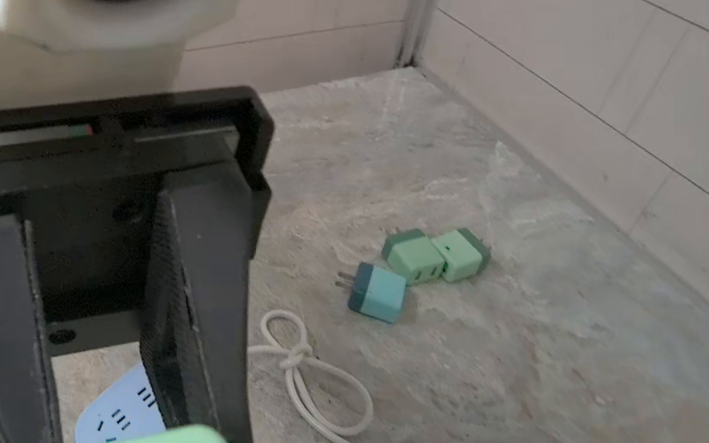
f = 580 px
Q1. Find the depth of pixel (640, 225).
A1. 743 millimetres or so.

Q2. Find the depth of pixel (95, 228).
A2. 130 millimetres or so.

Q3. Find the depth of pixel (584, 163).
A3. 778 millimetres or so.

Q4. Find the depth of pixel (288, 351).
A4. 519 millimetres or so.

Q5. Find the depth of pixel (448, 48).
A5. 912 millimetres or so.

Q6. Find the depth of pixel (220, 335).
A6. 120 millimetres or so.

